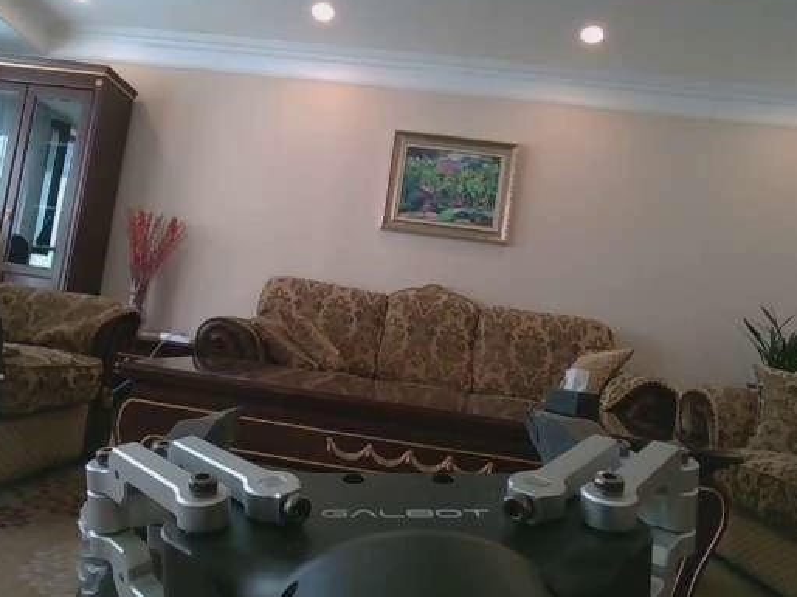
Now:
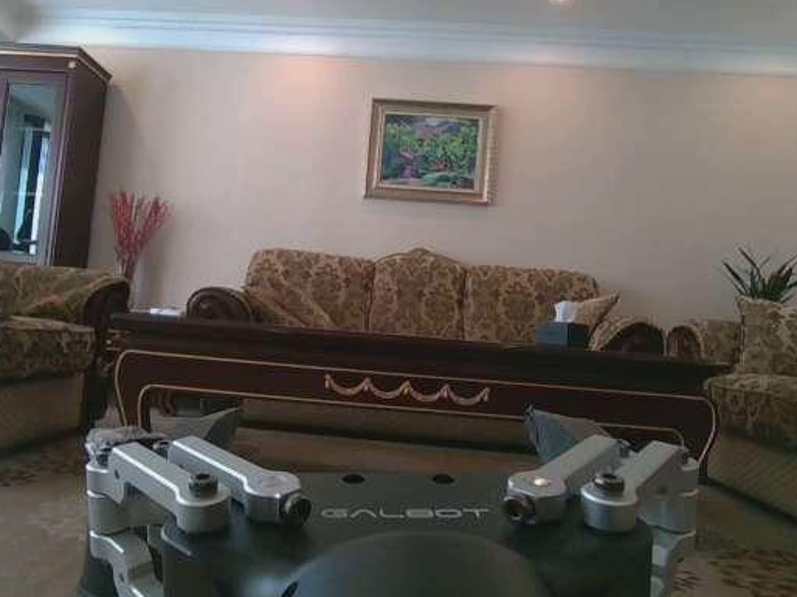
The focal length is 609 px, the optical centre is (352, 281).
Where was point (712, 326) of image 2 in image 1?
[727, 394]
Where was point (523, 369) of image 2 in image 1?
[528, 447]
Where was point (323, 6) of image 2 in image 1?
[350, 37]
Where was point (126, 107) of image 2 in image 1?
[150, 125]
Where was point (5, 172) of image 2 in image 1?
[28, 181]
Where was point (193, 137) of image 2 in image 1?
[214, 158]
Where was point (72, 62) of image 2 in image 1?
[99, 80]
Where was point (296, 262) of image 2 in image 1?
[309, 293]
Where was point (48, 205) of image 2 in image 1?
[67, 220]
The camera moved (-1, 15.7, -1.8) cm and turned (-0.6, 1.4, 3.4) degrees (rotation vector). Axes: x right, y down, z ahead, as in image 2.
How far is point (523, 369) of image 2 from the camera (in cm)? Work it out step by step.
Same point in image 1: (528, 447)
Lens distortion: small
Corrected for the turn = (528, 447) rotated by (0.6, -1.4, -3.4) degrees = (521, 429)
Parallax in y = 429 - 369 = 60 px
Pixels from centre = 429 - 281 = 148 px
Depth = (focal length × move down - pixels from centre × move ahead) / parallax = (609 × 15.7 - 148 × (-1.8)) / 60 = (9561.3 - (-266.4)) / 60 = 9827.7 / 60 = 163.8 cm
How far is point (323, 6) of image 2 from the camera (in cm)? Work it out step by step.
Same point in image 1: (350, 37)
Lens distortion: small
Corrected for the turn = (350, 37) rotated by (0.6, -1.4, -3.4) degrees = (320, 30)
Parallax in y = 30 - 6 = 24 px
Pixels from centre = 30 - 281 = -251 px
Depth = (focal length × move down - pixels from centre × move ahead) / parallax = (609 × 15.7 - (-251) × (-1.8)) / 24 = (9561.3 - 451.8) / 24 = 9109.5 / 24 = 379.6 cm
